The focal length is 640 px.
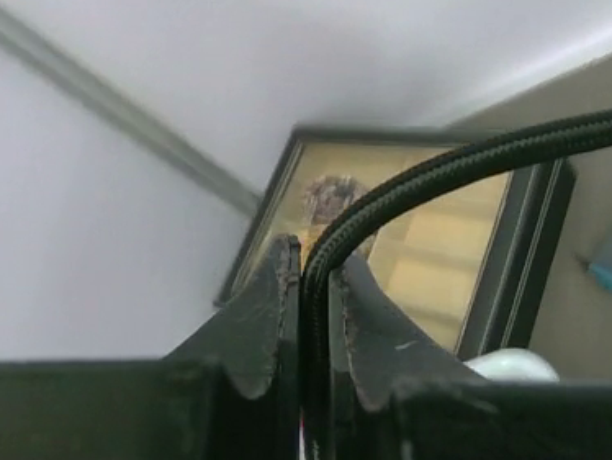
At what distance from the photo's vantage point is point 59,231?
63.8 centimetres

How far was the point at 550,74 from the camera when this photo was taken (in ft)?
2.30

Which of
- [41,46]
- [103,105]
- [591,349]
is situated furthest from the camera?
[103,105]

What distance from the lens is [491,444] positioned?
0.106ft

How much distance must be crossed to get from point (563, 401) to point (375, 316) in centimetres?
6.2

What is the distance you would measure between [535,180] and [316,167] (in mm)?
270

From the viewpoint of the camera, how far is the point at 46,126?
2.167ft

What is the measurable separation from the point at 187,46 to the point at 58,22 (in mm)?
139

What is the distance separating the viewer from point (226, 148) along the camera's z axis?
85.0 cm

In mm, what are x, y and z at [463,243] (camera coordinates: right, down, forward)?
(148, 11, 601)

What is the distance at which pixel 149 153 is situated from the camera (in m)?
0.79

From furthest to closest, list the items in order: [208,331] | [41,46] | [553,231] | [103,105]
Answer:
1. [103,105]
2. [41,46]
3. [553,231]
4. [208,331]

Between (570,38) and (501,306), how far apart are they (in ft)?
1.10

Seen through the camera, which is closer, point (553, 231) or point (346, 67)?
point (553, 231)

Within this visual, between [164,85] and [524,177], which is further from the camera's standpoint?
[164,85]

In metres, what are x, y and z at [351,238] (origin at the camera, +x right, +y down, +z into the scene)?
(0.008, 0.001, 0.113)

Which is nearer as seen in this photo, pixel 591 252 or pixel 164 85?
pixel 591 252

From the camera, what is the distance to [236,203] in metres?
0.90

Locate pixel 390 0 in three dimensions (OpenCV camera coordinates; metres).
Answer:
(0.088, -0.239, 0.648)

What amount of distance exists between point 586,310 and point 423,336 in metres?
0.53

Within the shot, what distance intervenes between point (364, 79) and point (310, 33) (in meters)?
0.09

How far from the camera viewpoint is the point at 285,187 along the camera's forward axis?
2.517 ft

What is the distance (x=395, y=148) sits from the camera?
694 mm
